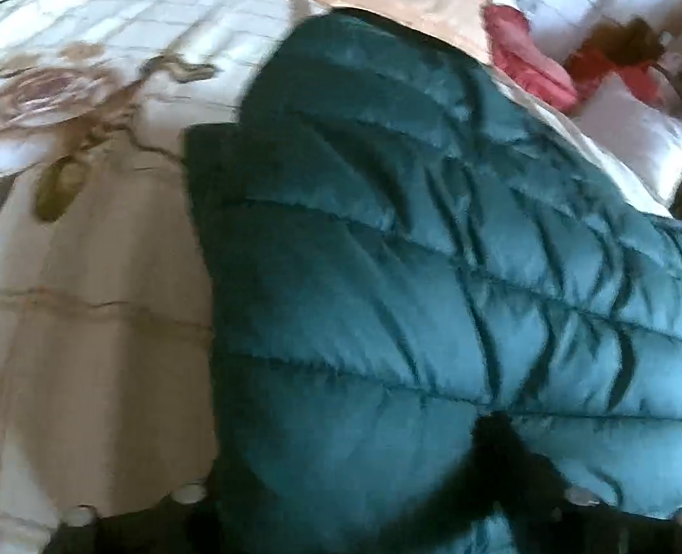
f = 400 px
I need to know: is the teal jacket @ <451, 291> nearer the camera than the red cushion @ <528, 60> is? yes
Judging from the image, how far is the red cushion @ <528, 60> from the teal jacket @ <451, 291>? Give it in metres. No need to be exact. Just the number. 1.09
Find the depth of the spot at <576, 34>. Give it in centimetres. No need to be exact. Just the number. 104
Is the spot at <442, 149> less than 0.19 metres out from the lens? yes
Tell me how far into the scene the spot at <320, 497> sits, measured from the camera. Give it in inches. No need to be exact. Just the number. 3
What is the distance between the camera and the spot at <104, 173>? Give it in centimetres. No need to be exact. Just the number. 20
